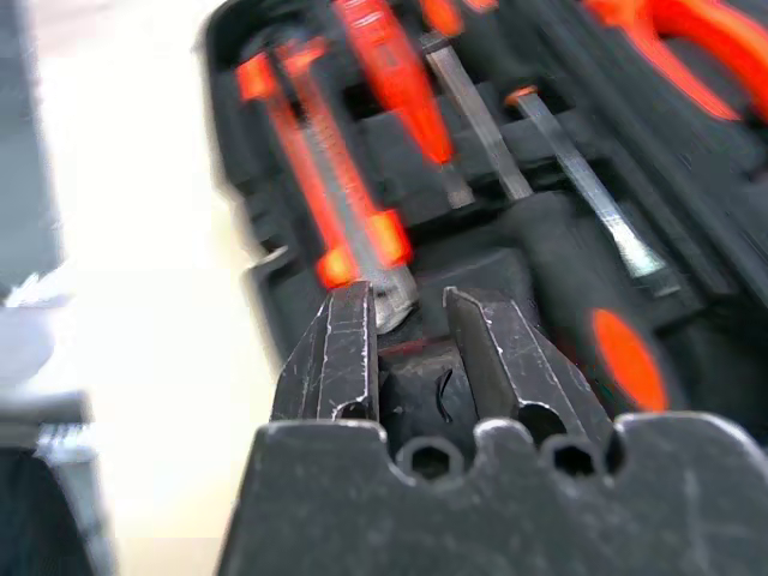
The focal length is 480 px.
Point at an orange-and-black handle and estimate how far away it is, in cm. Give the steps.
Location: (585, 291)
Opposite edges: (549, 329), (634, 289)
Span in pixels = √((634 - 549)² + (329 - 289)²) = 94 px
True span ≈ 3.1 cm
Distance from the camera = focal length × true span / span in pixels = 480 × 3.1 / 94 = 15.8 cm
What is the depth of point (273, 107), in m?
0.199
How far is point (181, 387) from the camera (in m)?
0.172
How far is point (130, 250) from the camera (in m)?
0.199
